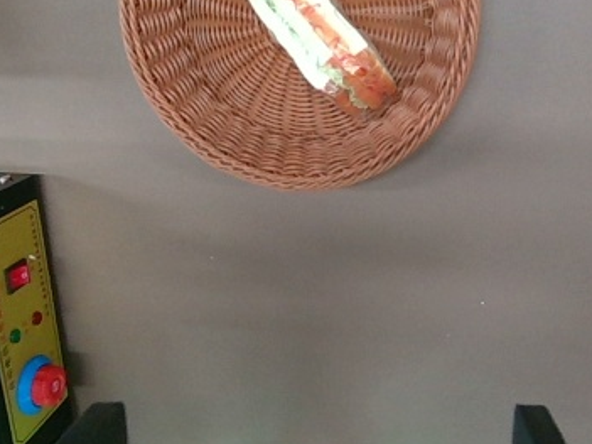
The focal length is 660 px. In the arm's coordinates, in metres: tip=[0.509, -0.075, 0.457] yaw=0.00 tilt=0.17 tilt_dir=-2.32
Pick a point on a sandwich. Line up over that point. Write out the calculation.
Sandwich: at (324, 37)
Where the gripper would land: (413, 128)
Error right in the picture ≈ -0.062 m
Error up in the picture ≈ 0.077 m
Picture right, in the arm's axes = (cos(yaw), sin(yaw)) = (cos(0.00), sin(0.00)) = (1.000, 0.000)
Picture up, in the arm's axes = (-sin(yaw), cos(yaw)) = (0.000, 1.000)
Move = error right × picture right + error up × picture up = -0.062 × (1.000, 0.000) + 0.077 × (0.000, 1.000) = (-0.062, 0.077) m
Goal = tip + move = (0.509, -0.075) + (-0.062, 0.077) = (0.447, 0.002) m
Length of the move = √((-0.062)² + 0.077²) = 0.099 m
Lined up before the move (within 0.02 m)? 0.099 ≥ 0.02, so no
